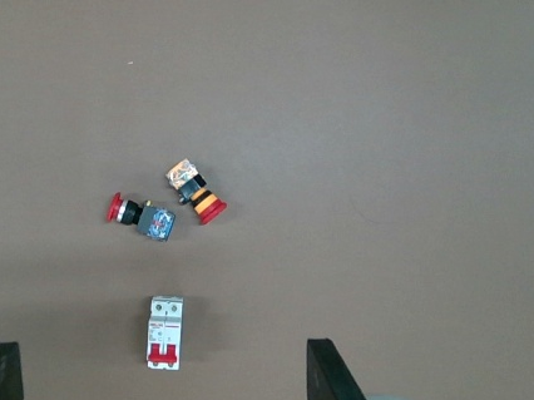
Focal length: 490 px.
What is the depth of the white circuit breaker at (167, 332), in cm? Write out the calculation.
Actual size ≈ 3.6 cm
Edge pixels: (148, 331), (180, 333)
Apparent size = √((180 − 148)² + (333 − 331)²) = 32 px
Distance from the camera = focal length × actual size / apparent size = 490 × 3.6 / 32 = 55.1 cm
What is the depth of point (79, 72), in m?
0.607
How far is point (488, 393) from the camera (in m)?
0.589
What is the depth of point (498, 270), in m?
0.595
